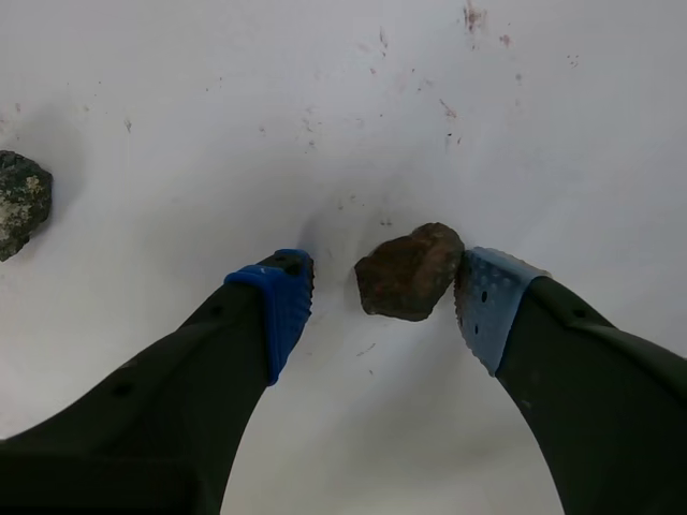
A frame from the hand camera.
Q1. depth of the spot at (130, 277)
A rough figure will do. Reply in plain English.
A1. Seen from the camera, the spot at (130, 277) lies at a depth of 12 centimeters.

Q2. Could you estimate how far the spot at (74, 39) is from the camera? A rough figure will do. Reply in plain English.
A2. Looking through the camera, the spot at (74, 39) is about 9 centimeters away.

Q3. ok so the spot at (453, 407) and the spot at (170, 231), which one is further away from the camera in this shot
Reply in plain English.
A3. Comparing the spot at (170, 231) and the spot at (453, 407), the more distant object is the spot at (453, 407).

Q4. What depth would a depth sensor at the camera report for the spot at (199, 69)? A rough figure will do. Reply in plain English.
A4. The spot at (199, 69) is at a depth of 10 centimeters.

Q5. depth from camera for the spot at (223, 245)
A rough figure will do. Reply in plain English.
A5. The spot at (223, 245) appears at a camera distance of 11 centimeters.

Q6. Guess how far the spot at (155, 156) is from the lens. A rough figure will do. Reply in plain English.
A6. From where the picture was taken, the spot at (155, 156) is about 10 centimeters away.

